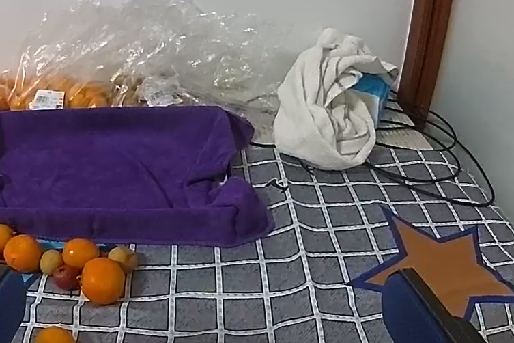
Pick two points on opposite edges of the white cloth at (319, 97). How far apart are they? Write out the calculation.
True size ≈ 12.4 cm
Edges: (277, 92), (364, 103)
Size in pixels = √((364 − 277)² + (103 − 92)²) = 88 px
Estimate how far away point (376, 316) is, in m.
0.337
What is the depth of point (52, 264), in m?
0.378
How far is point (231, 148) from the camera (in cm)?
50.2
